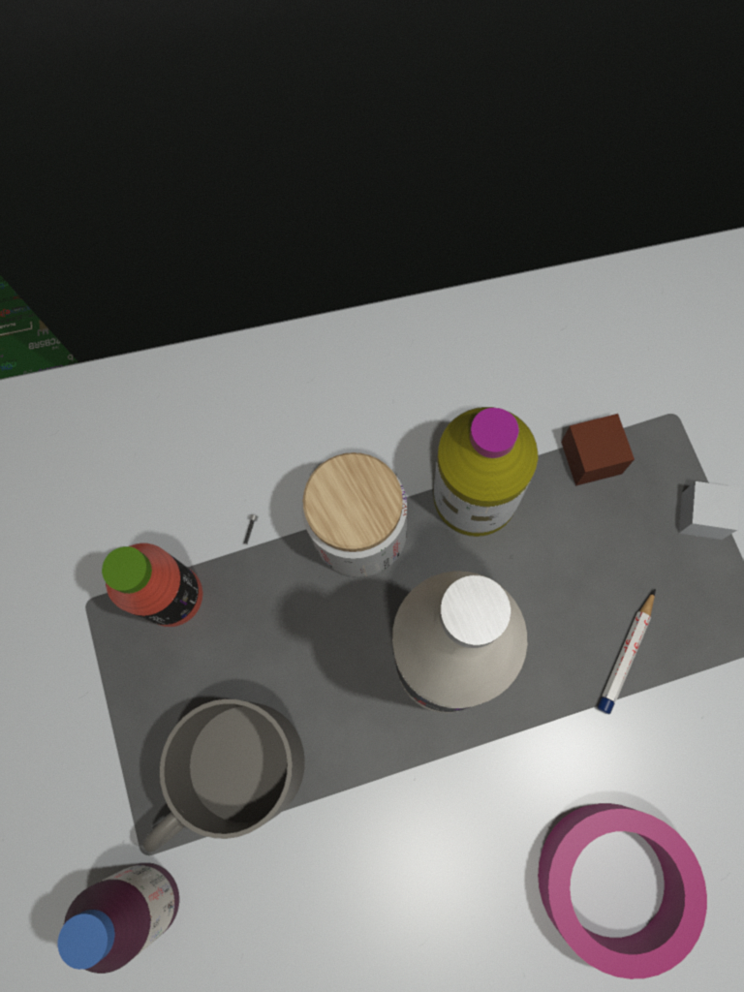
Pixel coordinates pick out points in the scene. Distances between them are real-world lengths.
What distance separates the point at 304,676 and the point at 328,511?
0.491ft

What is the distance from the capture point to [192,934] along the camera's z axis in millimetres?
614

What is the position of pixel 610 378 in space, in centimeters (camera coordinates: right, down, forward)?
(20.2, -10.0, 71.6)

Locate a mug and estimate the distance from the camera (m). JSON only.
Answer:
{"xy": [228, 770], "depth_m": 0.639}

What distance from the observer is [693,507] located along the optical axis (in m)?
0.65

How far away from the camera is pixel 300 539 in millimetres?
688

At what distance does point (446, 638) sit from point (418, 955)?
334 millimetres

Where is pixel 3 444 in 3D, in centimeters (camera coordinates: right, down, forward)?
(-31.4, -4.4, 72.2)

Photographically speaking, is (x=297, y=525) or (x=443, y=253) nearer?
(x=297, y=525)

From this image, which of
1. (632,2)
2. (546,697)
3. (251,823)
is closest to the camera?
(251,823)

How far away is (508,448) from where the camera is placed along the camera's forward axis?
0.54 meters

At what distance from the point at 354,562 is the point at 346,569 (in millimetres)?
33

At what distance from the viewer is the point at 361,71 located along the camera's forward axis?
0.77 m

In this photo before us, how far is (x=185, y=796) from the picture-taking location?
23.77 inches

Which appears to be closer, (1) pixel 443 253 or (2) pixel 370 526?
(2) pixel 370 526

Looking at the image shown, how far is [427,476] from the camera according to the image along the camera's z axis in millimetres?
699

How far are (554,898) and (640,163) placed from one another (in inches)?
31.85

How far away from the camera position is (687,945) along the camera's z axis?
55.7cm
